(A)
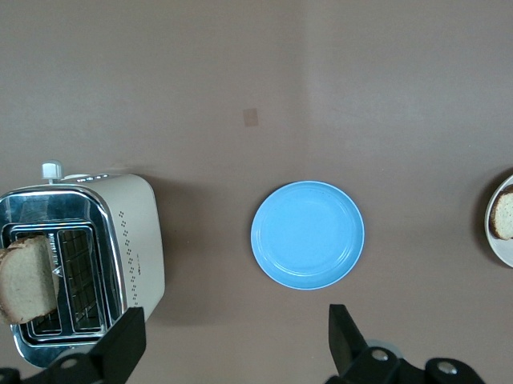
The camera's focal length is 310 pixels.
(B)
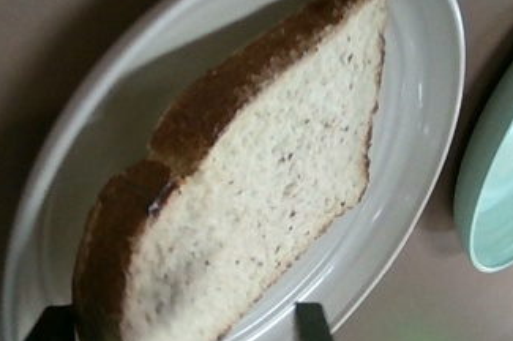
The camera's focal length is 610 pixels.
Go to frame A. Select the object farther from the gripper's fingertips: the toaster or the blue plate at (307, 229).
blue plate

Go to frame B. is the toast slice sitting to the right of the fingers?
yes

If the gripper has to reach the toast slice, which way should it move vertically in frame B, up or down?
up

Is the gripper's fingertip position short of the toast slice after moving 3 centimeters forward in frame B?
no

